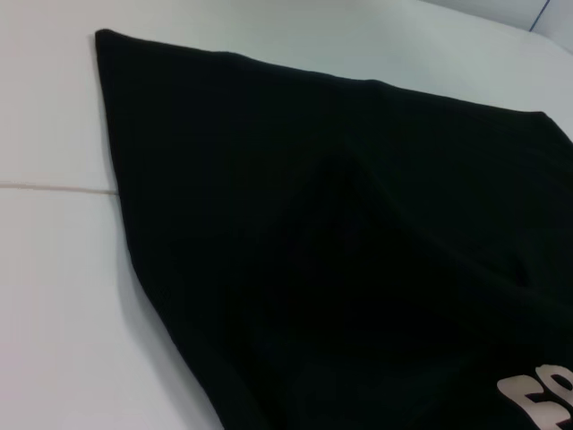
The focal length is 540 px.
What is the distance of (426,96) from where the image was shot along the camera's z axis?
1.829 feet

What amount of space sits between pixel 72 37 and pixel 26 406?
30.5 centimetres

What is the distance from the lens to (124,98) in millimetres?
361

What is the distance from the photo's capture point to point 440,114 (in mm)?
540

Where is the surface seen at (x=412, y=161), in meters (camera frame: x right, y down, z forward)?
(0.109, -0.046, 0.451)

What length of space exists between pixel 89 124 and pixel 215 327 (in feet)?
0.530

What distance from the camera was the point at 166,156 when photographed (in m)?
0.326

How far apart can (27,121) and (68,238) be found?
0.100m

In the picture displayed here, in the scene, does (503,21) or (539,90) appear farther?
(503,21)

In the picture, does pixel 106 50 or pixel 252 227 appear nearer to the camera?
pixel 252 227

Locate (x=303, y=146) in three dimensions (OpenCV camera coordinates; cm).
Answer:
(1.6, -5.2, 39.3)

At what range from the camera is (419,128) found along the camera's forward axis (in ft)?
1.648

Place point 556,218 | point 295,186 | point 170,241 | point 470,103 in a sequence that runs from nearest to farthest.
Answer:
point 170,241, point 295,186, point 556,218, point 470,103

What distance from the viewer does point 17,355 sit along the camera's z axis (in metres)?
0.204

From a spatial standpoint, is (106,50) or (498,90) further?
(498,90)

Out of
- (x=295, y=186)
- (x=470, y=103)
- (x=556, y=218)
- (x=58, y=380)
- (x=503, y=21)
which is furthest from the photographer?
(x=503, y=21)

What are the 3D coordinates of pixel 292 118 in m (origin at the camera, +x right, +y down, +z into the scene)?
(0.009, -0.077, 0.422)

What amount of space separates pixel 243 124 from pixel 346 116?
0.370ft

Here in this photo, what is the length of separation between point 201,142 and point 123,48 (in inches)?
4.73

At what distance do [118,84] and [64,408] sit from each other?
9.44 inches

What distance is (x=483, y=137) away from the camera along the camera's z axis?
53.9 centimetres

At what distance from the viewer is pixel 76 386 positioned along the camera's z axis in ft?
0.664

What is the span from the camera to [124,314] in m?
0.233
